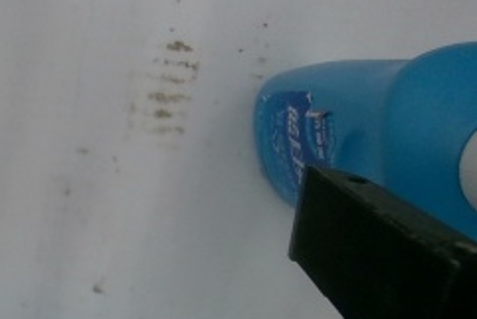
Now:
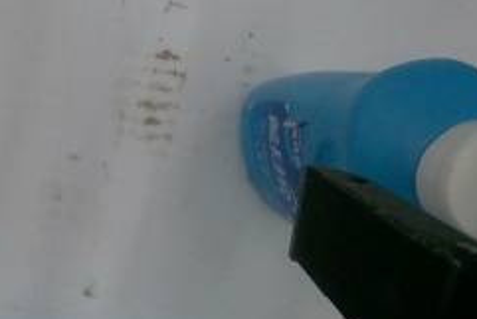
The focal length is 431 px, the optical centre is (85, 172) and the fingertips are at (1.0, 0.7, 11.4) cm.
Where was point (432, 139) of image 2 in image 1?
out of view
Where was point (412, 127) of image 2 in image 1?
[454, 114]
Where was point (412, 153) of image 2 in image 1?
[455, 141]
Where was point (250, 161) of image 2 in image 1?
[265, 154]
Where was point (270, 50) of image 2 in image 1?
[285, 40]
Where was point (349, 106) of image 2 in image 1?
[381, 93]
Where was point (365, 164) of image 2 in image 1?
[400, 154]
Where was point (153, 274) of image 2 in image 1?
[163, 270]
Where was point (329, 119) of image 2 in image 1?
[358, 108]
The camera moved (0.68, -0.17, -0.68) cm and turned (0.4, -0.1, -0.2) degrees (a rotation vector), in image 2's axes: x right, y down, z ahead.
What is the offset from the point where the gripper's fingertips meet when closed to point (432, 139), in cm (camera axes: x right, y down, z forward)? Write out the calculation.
Match in image 1: out of view, so can't triangulate
Estimated depth ≈ 12.0 cm
Right of the camera = (x − centre x) × depth ÷ focal length = (432 − 85) × 12.0 ÷ 431 = 9.7 cm
Down from the camera = (y − centre y) × depth ÷ focal length = (139 − 172) × 12.0 ÷ 431 = -0.9 cm
From the fingertips = (right, down, depth) − fingertips = (9.7, -0.9, 12.0) − (1.0, 0.7, 11.4) = (8.7, -1.6, 0.6) cm
Would closing now pinch that exact spot? no
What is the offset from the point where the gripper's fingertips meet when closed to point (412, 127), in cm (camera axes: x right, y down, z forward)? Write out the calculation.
Match in image 1: (454, 114)
Lens distortion: small
With the camera's turn undone = (454, 114) rotated by (-0.4, 0.1, 0.2) degrees = (455, 118)
Disparity in x = 455 − 412 = 43 px
Pixels from centre = 455 − 85 = 370 px
Depth = (focal length × move right − pixels from centre × move ahead) ÷ disparity = (431 × 0.68 − 370 × (-0.68)) ÷ 43 = (293.08 − (-251.6)) ÷ 43 = 544.68 ÷ 43 = 12.7 cm
Right of the camera ≈ 9.8 cm
Down from the camera ≈ -1.3 cm
From the fingertips = (right, down, depth) − fingertips = (9.8, -1.3, 12.7) − (1.0, 0.7, 11.4) = (8.8, -2.0, 1.3) cm
Would closing now pinch that exact spot? no
